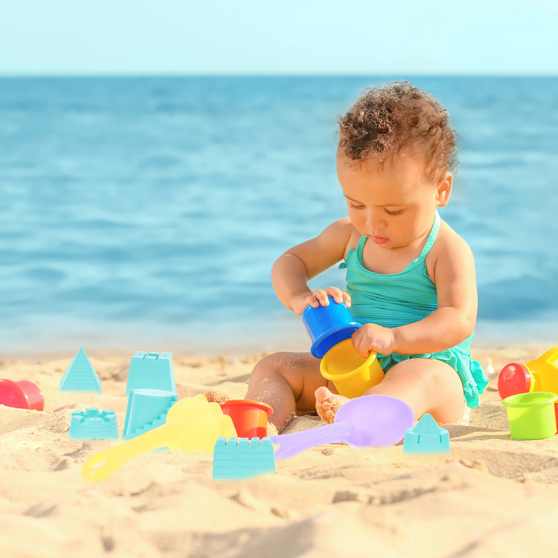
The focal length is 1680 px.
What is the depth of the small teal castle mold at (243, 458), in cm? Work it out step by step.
Endpoints: (213, 458), (274, 458)
True size ≈ 6.2 cm
Size in the image = 274 − 213 = 61 px
Distance from the camera = focal length × true size / size in the image = 1680 × 6.2 / 61 = 170.8 cm
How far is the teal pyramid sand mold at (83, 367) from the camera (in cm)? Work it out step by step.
Endpoints: (81, 346), (81, 391)
True size ≈ 5.8 cm
Size in the image = 391 − 346 = 45 px
Distance from the camera = focal length × true size / size in the image = 1680 × 5.8 / 45 = 216.5 cm
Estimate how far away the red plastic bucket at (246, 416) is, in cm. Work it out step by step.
Endpoints: (222, 410), (273, 410)
True size ≈ 5.5 cm
Size in the image = 273 − 222 = 51 px
Distance from the camera = focal length × true size / size in the image = 1680 × 5.5 / 51 = 181.2 cm
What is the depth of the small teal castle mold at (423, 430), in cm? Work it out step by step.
Endpoints: (404, 433), (448, 433)
True size ≈ 4.6 cm
Size in the image = 448 − 404 = 44 px
Distance from the camera = focal length × true size / size in the image = 1680 × 4.6 / 44 = 175.6 cm
